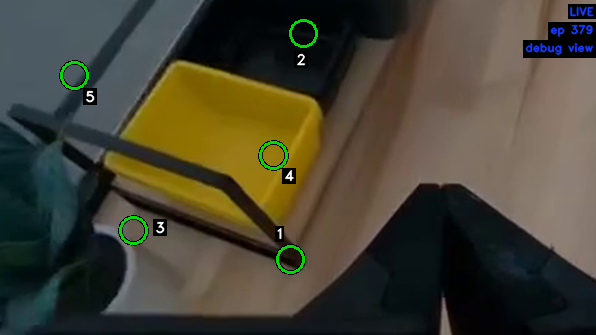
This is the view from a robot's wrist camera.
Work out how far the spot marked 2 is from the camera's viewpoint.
59.1 centimetres

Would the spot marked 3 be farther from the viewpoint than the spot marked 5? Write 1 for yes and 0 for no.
0

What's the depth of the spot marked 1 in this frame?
51.0 centimetres

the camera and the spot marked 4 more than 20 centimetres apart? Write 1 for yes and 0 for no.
1

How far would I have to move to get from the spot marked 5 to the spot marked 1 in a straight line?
167.4 centimetres

